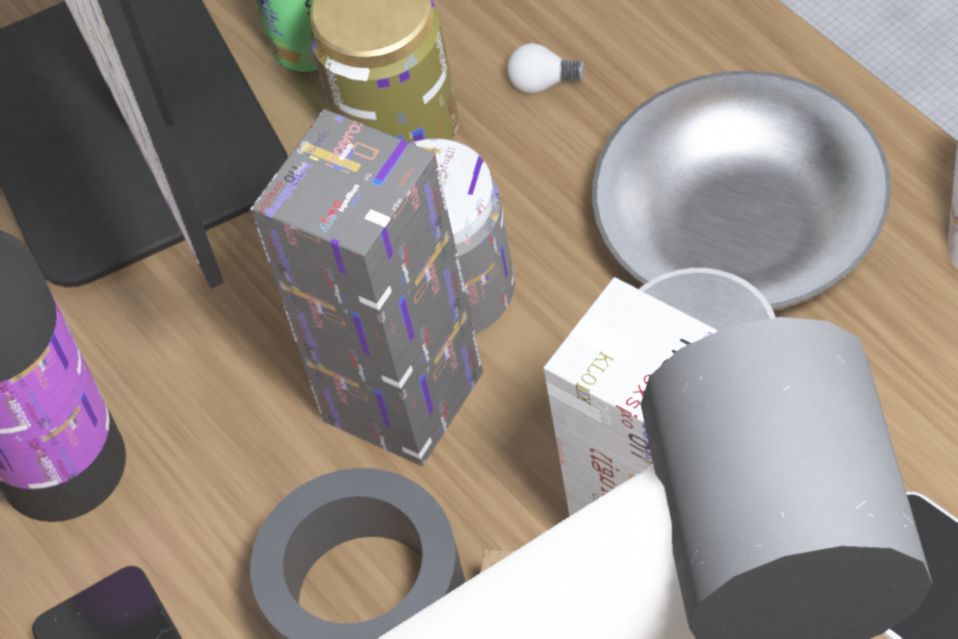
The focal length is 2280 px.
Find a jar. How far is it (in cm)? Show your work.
Pixel: (385, 66)
Endpoints: (318, 71), (449, 71)
Span in pixels = 449 - 318 = 131 px
Real span ≈ 8.0 cm
Distance from the camera = focal length * real span / span in pixels = 2280 * 8.0 / 131 = 139.2 cm
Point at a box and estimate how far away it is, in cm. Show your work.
Pixel: (371, 284)
Endpoints: (284, 307), (460, 269)
Span in pixels = sqrt((460 - 284)^2 + (307 - 269)^2) = 180 px
Real span ≈ 9.7 cm
Distance from the camera = focal length * real span / span in pixels = 2280 * 9.7 / 180 = 122.9 cm
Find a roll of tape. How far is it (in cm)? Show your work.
Pixel: (341, 520)
Endpoints: (255, 598), (445, 514)
Span in pixels = sqrt((445 - 255)^2 + (598 - 514)^2) = 208 px
Real span ≈ 11.1 cm
Distance from the camera = focal length * real span / span in pixels = 2280 * 11.1 / 208 = 121.7 cm
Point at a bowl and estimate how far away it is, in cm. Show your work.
Pixel: (743, 184)
Endpoints: (599, 156), (887, 214)
Span in pixels = sqrt((887 - 599)^2 + (214 - 156)^2) = 294 px
Real span ≈ 17.3 cm
Distance from the camera = focal length * real span / span in pixels = 2280 * 17.3 / 294 = 134.2 cm
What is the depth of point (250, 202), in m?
1.412
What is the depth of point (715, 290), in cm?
125.2
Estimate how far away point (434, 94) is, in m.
1.376
